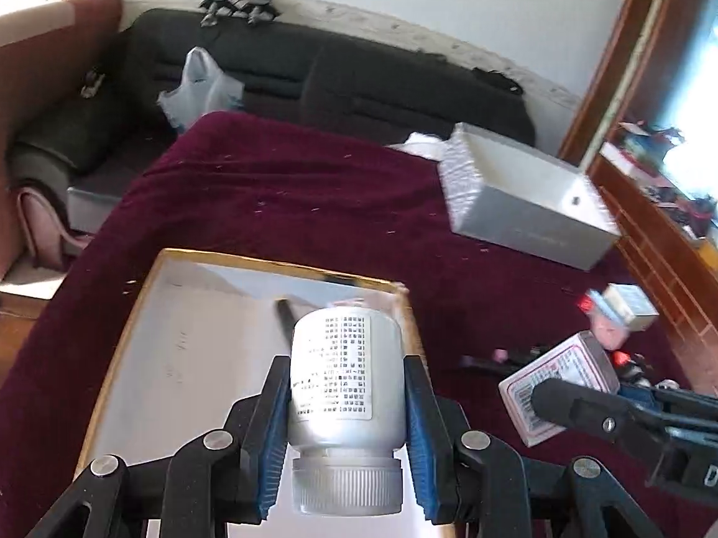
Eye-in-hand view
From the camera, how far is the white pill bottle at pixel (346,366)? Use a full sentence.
From the lens, the white pill bottle at pixel (346,366) is about 9.5 cm away.
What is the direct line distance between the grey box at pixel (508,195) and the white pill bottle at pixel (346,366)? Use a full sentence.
Measured in 3D, the distance from the grey box at pixel (508,195) to the white pill bottle at pixel (346,366) is 45.2 cm.
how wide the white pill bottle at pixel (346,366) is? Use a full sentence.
The real width of the white pill bottle at pixel (346,366) is roughly 3.0 cm.
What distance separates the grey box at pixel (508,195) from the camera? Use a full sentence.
The estimated depth of the grey box at pixel (508,195) from the camera is 46.8 cm.
